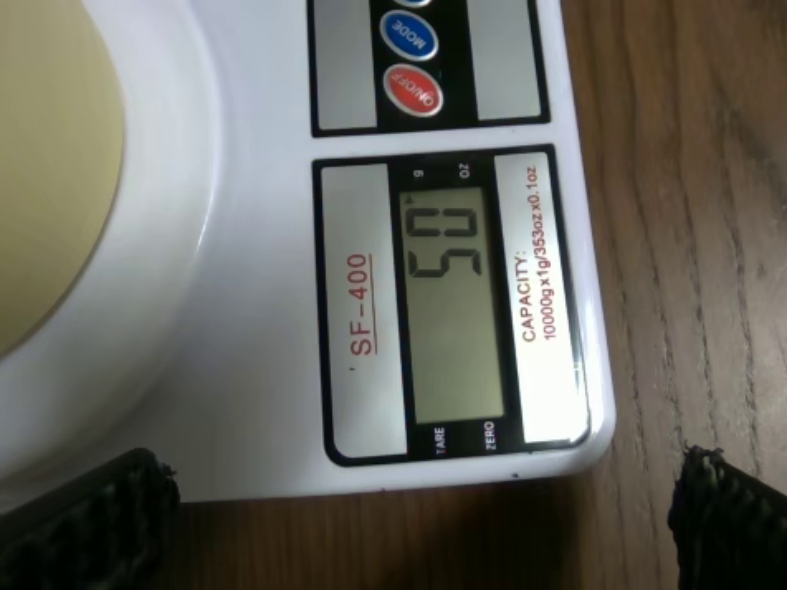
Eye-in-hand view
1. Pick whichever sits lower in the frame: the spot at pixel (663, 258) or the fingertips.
The fingertips.
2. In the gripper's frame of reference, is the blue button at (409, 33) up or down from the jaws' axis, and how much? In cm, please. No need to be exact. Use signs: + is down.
-7
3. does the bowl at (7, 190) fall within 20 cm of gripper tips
Yes.
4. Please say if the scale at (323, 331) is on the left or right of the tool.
left
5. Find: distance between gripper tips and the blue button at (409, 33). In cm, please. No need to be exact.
10
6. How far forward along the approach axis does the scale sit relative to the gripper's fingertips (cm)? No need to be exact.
3
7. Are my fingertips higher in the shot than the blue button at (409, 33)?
No.
